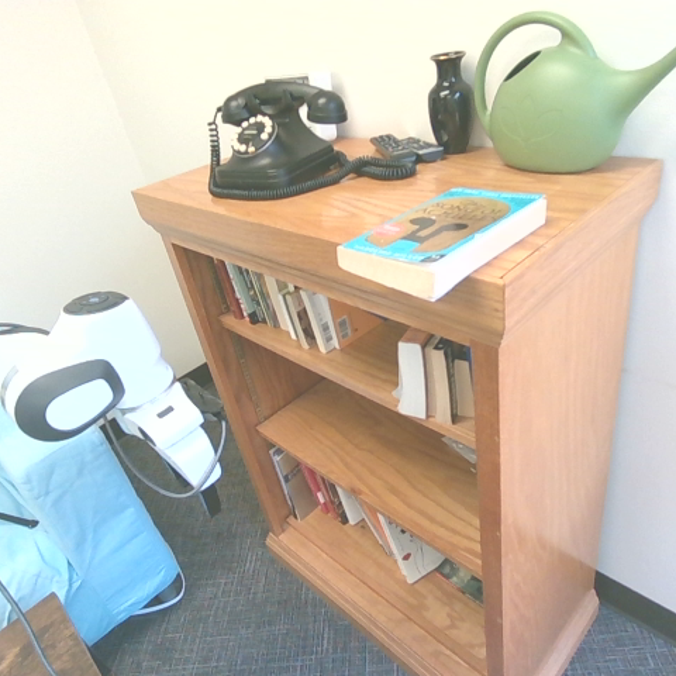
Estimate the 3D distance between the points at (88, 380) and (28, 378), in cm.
5.7
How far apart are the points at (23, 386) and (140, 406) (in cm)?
12.9
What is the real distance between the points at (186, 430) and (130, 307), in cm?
15.9
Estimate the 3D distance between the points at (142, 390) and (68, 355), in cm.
9.7
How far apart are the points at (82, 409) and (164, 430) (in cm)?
9.5
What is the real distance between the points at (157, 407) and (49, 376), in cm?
13.1
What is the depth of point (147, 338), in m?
0.646
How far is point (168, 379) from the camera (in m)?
0.683
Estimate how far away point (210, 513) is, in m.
0.777
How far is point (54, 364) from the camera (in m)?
0.586
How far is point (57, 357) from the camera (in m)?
0.589
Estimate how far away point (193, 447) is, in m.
0.670
